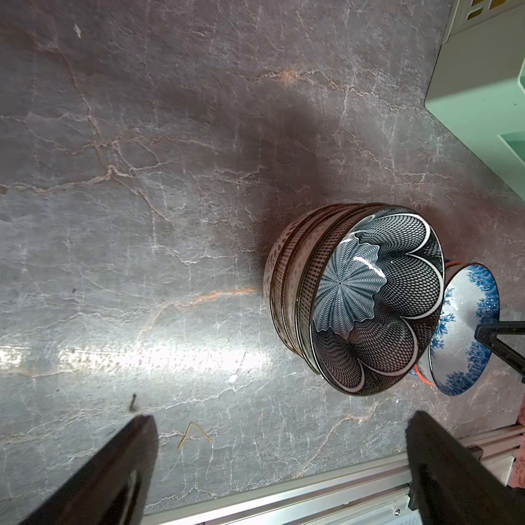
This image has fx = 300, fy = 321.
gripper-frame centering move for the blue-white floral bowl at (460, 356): 188 millimetres to the right; 135 millimetres down
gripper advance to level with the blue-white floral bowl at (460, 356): 170 millimetres
